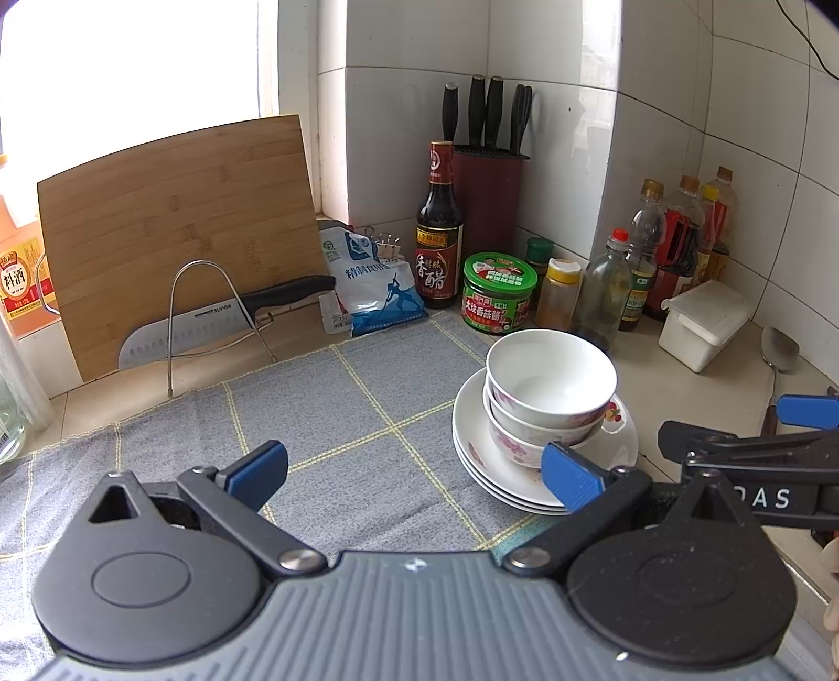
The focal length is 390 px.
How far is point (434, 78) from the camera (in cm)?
49.1
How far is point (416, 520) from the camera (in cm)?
30.9
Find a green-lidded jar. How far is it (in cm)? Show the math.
Pixel: (499, 282)
Endpoints: (463, 285), (528, 301)
Apparent size = √((528 − 463)² + (301 − 285)²) = 67 px
True size ≈ 9.0 cm
Distance = focal length × true size / apparent size = 390 × 9.0 / 67 = 52.4 cm
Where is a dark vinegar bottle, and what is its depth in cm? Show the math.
Pixel: (435, 268)
Endpoints: (417, 223), (462, 225)
Apparent size = √((462 − 417)² + (225 − 223)²) = 45 px
True size ≈ 6.1 cm
Distance = focal length × true size / apparent size = 390 × 6.1 / 45 = 52.9 cm
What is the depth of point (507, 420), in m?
0.288
